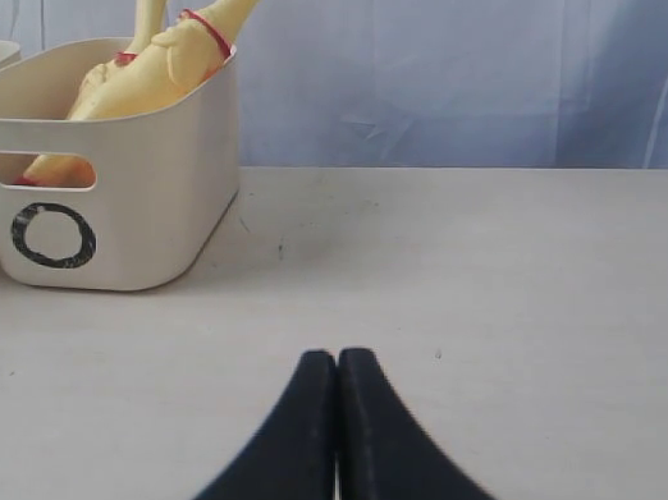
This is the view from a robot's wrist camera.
[request] Next: depth of the spot at [85, 18] minus depth of the spot at [625, 482].
A) 7.6 centimeters
B) 44.5 centimeters
C) 13.7 centimeters
D) 24.7 centimeters
[reply] B
[request] Tell me how far into the scene the spot at [319, 129] sits, measured from the camera.
A) 119.6 centimeters
B) 80.8 centimeters
C) 177.2 centimeters
[reply] B
[request] Say the depth of the spot at [608, 85].
A) 74.0 centimeters
B) 109.6 centimeters
[reply] A
[request] Distance of the spot at [475, 490] from the lens?
A) 11.8 centimeters
B) 19.2 centimeters
C) 7.3 centimeters
D) 4.5 centimeters
[reply] C
[request] distance from the spot at [625, 482] to the spot at [475, 490]?
A) 8.2 centimeters
B) 16.1 centimeters
C) 31.4 centimeters
[reply] C
[request] How far is the spot at [179, 379] from me, looking through this camera?
A) 62.8 centimeters
B) 95.1 centimeters
C) 144.1 centimeters
D) 41.4 centimeters
[reply] D
[request] What's the z-distance of the spot at [72, 78] from the camera?
A) 91.9 centimeters
B) 40.0 centimeters
C) 60.7 centimeters
[reply] C
